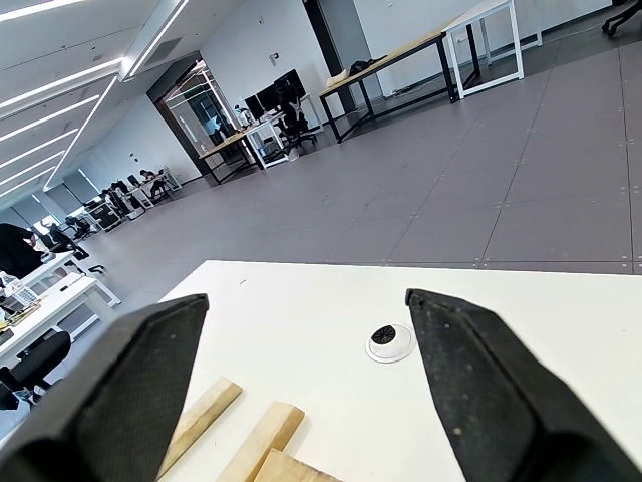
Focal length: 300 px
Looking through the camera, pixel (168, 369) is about 2.9 inches away.
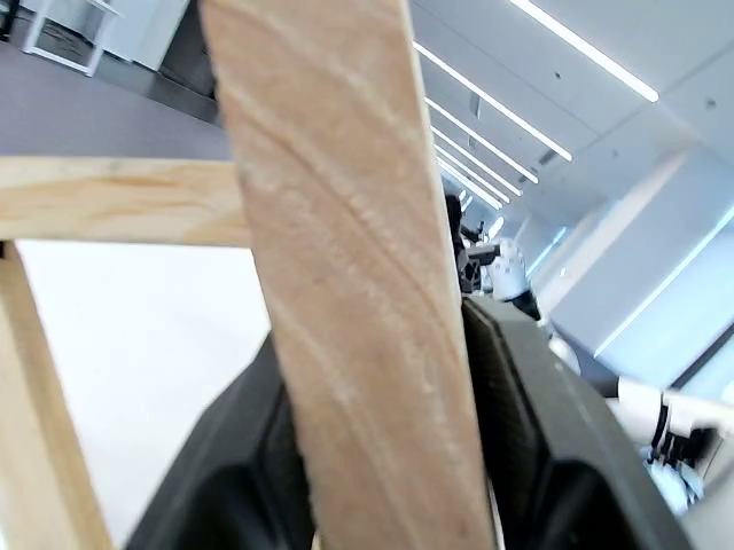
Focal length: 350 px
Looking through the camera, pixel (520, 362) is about 2.4 inches away.
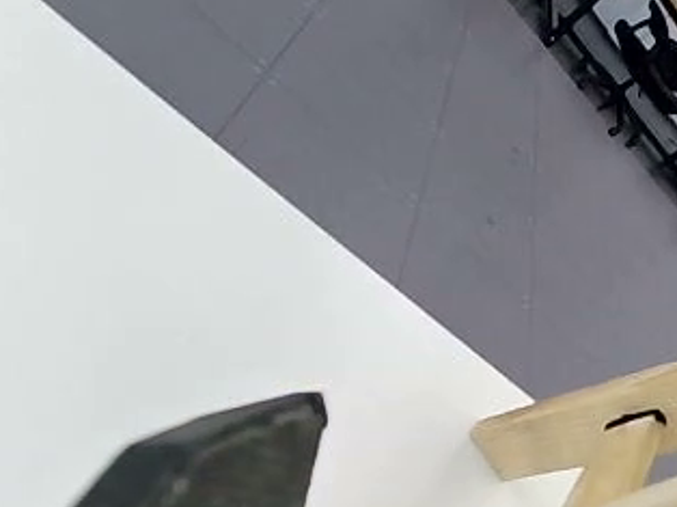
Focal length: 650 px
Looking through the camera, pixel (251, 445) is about 3.1 inches away.
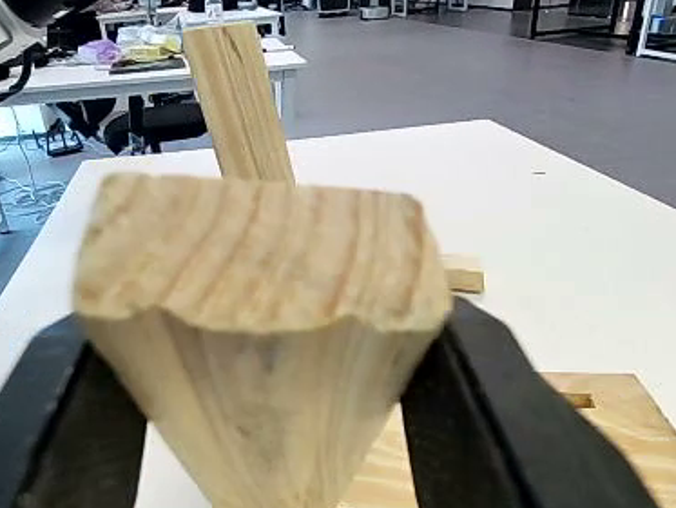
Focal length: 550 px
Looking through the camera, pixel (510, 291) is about 17.1 inches away.
